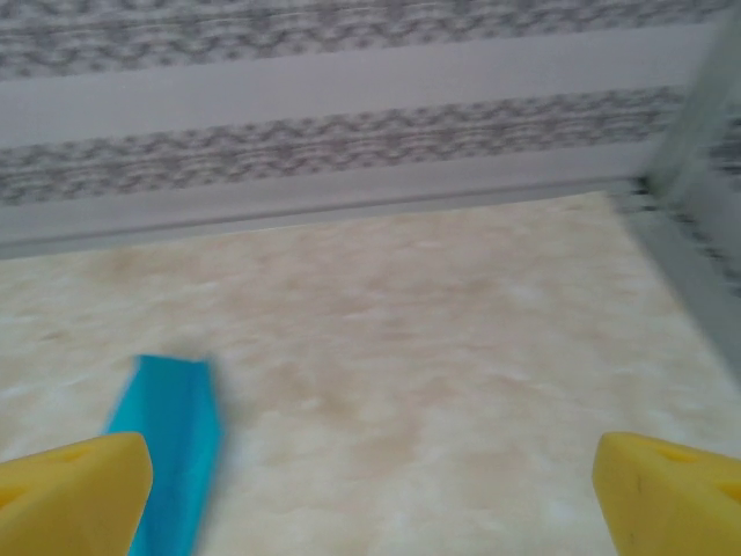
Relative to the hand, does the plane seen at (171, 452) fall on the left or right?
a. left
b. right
a
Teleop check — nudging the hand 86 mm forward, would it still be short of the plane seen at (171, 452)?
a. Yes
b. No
a
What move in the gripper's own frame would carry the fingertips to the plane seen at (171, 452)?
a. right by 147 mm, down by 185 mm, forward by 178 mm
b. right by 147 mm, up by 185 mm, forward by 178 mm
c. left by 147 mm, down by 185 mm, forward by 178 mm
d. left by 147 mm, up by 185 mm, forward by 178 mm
c
